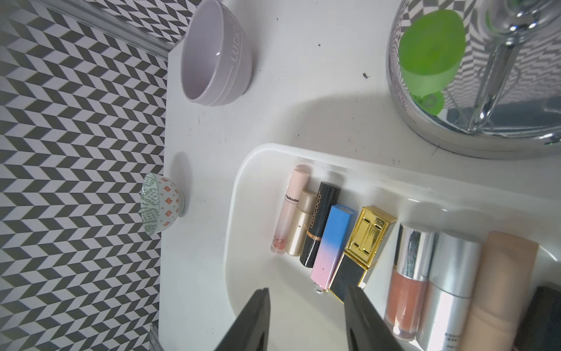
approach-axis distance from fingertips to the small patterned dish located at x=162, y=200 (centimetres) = 25
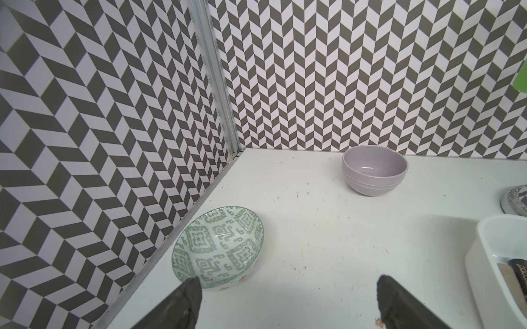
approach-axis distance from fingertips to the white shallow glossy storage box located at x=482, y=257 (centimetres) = 9
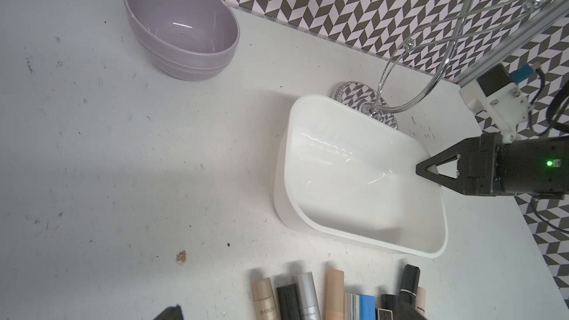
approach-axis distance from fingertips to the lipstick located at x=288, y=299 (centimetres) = 10
